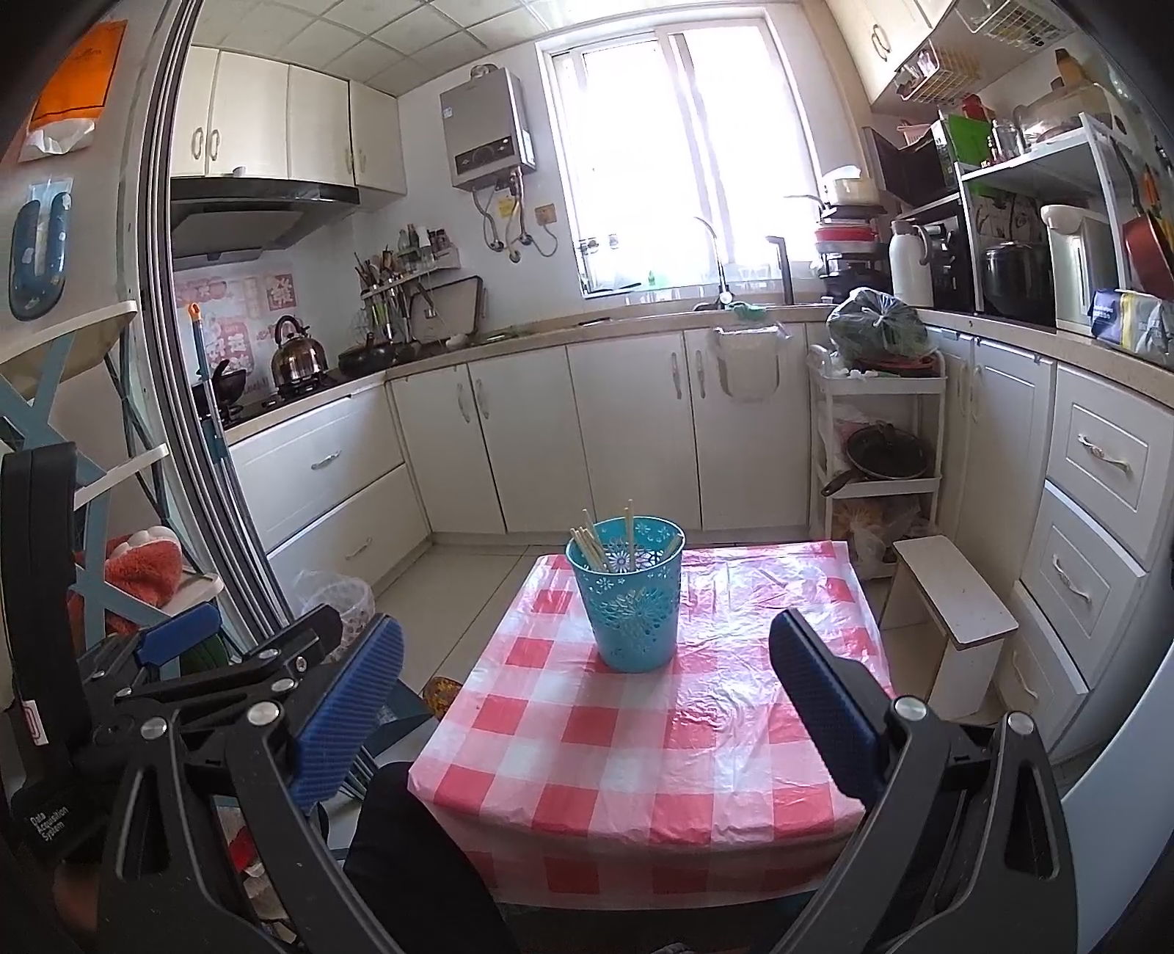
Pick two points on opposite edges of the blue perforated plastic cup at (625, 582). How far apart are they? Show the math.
Real size ≈ 17.8 cm
Endpoints: (625, 528), (625, 671)
Size in the image = 671 − 528 = 143 px
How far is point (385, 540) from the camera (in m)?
1.579
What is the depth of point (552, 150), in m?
1.543
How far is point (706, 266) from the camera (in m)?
1.650
